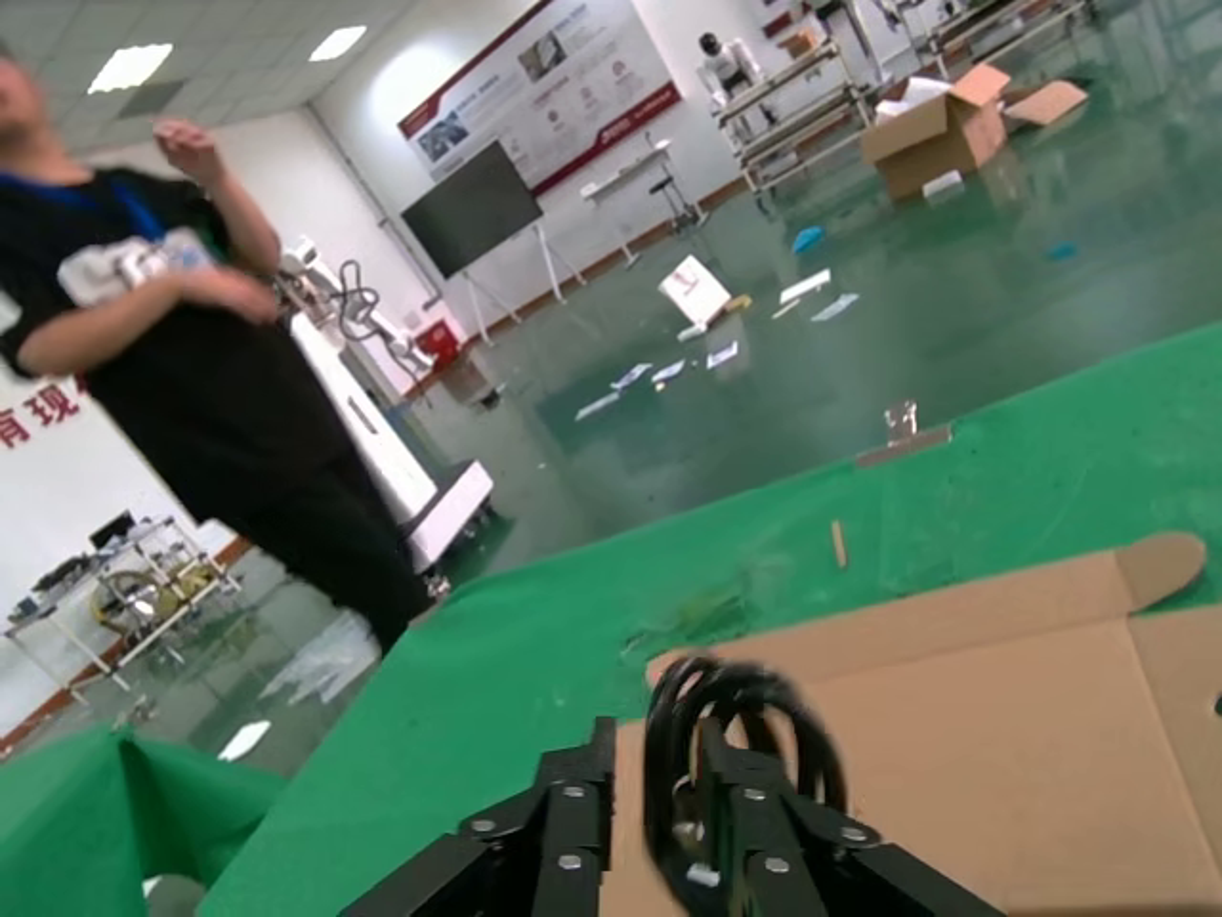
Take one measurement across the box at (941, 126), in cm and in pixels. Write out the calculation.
Physical span ≈ 40.3 cm
Opposite edges: (927, 101), (968, 172)
Apparent span = √((968 − 927)² + (172 − 101)²) = 82 px
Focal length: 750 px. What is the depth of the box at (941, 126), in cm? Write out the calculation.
Distance from the camera = focal length × physical span / apparent span = 750 × 40.3 / 82 = 368.6 cm
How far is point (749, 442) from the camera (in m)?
2.70
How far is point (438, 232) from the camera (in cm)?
741.0
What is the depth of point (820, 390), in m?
2.73
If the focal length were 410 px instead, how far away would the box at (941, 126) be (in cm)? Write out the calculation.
Distance from the camera = focal length × physical span / apparent span = 410 × 40.3 / 82 = 201.5 cm
